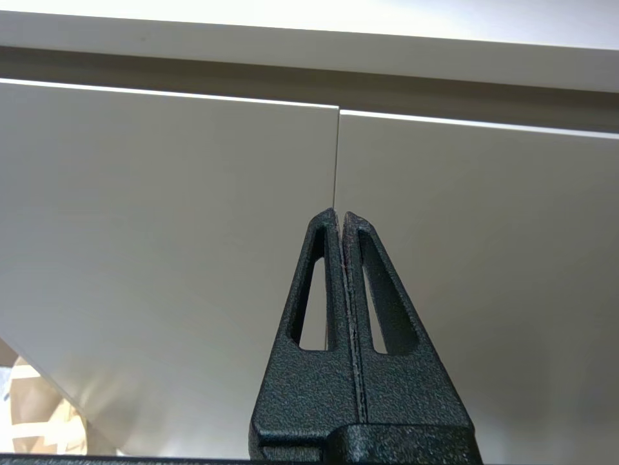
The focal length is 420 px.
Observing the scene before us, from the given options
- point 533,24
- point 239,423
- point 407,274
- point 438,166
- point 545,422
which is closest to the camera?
point 533,24

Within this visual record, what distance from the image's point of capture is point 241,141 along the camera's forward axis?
0.31 m

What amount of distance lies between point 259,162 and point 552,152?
204 mm

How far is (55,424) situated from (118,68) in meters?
0.83

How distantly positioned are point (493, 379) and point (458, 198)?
0.913 feet

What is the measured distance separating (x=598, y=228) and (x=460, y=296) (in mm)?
126

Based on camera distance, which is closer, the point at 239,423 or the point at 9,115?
the point at 9,115

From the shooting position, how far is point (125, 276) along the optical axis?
46.1 centimetres

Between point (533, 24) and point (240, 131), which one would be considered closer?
point (533, 24)

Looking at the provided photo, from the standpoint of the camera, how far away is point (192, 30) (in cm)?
26.2

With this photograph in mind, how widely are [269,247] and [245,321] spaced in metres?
0.14

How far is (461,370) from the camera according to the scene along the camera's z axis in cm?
48.1

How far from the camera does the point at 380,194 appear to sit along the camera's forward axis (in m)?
0.32

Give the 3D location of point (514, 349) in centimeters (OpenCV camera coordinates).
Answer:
(21.4, 12.1, 43.3)

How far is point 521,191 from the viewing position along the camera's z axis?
30.0 centimetres

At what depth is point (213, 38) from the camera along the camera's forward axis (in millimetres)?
263

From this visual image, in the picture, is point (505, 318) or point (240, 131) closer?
point (240, 131)

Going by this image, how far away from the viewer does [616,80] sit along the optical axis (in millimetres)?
242

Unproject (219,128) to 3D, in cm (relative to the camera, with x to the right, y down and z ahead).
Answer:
(-6.6, -7.6, 30.5)

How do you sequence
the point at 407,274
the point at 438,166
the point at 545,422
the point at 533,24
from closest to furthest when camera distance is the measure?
the point at 533,24, the point at 438,166, the point at 407,274, the point at 545,422

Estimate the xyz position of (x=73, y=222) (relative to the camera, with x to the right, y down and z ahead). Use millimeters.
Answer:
(-233, -10, 410)

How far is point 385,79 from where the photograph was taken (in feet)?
0.89

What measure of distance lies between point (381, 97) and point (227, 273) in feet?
0.78
